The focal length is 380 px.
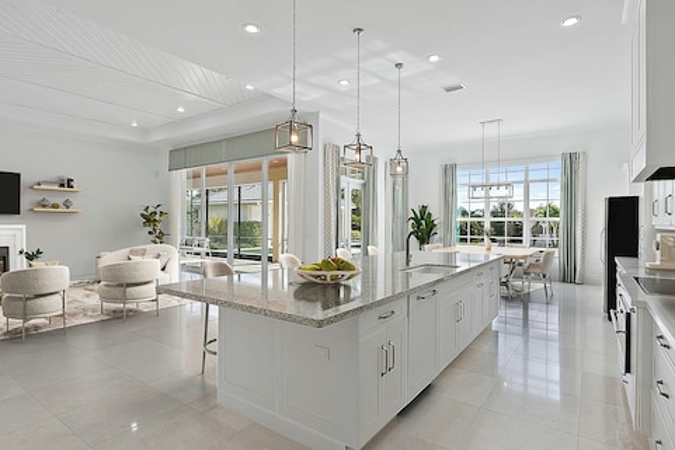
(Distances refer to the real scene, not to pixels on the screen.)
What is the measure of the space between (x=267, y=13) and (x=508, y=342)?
155 inches

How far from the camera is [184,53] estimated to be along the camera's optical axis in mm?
4086

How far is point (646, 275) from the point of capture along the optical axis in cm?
281

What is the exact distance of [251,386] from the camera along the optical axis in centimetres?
242

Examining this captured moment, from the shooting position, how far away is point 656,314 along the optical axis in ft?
5.71

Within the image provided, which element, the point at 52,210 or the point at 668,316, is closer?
the point at 668,316

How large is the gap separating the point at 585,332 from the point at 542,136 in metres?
4.95

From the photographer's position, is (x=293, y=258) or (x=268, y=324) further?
(x=293, y=258)

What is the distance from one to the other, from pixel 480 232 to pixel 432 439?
715cm

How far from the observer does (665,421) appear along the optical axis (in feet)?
5.08

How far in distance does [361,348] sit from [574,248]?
7147mm

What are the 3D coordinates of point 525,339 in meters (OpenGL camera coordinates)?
(2.02, -1.24, -3.98)

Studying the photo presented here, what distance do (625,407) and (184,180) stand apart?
29.6ft

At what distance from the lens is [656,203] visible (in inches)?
128

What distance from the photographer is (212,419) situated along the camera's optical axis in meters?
2.44

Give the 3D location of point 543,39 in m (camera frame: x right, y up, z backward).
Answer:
(2.01, 1.80, -3.62)

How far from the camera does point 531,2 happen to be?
9.85 feet

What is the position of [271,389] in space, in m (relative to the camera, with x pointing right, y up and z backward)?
(-0.40, -1.01, -2.31)

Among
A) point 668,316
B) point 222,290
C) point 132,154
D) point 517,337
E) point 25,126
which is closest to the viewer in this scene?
point 668,316

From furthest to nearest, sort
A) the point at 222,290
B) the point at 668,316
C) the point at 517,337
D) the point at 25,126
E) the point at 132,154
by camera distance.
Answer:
the point at 132,154 → the point at 25,126 → the point at 517,337 → the point at 222,290 → the point at 668,316

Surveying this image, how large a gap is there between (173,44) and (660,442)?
4.73 meters

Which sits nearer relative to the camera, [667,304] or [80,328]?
[667,304]

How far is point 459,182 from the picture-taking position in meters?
8.90
